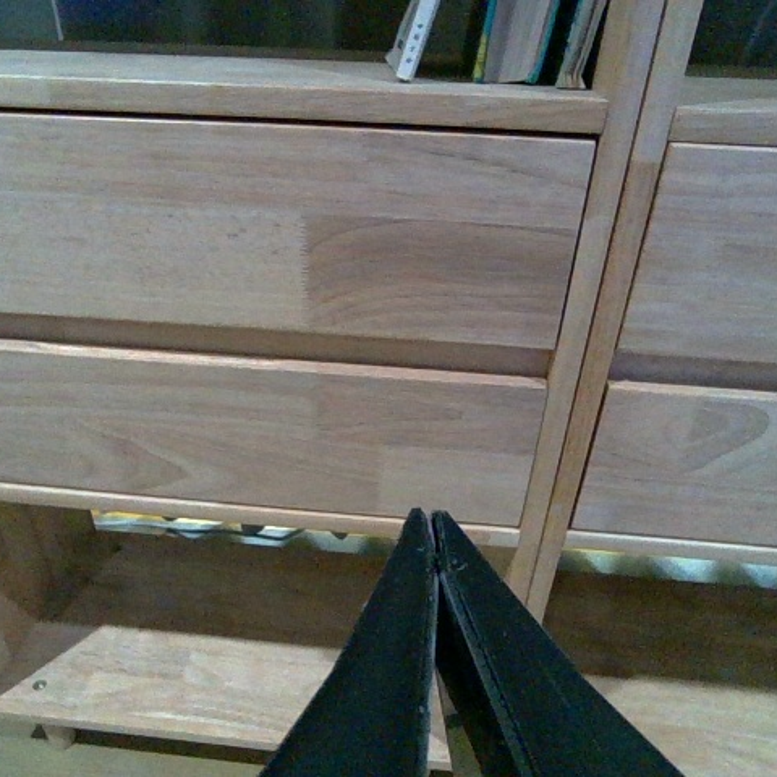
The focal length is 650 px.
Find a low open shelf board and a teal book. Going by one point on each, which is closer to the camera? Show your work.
Low open shelf board: pixel (175, 682), depth ≈ 75.7 cm
Teal book: pixel (528, 39), depth ≈ 37.3 cm
Compare the depths: 37.3 < 75.7
Answer: teal book
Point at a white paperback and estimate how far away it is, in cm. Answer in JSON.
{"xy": [415, 39], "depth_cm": 36.5}
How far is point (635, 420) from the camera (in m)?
0.44
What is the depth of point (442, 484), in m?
0.48
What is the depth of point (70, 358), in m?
0.45
